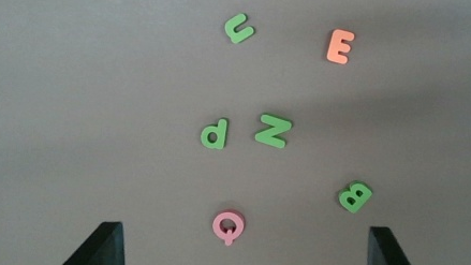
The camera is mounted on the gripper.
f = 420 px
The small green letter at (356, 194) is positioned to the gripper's right.
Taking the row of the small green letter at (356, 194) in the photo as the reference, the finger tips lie below it.
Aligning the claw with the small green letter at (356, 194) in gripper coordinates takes 0.098 m to the right and 0.072 m down.
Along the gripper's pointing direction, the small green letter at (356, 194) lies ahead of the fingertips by 0.267 m.
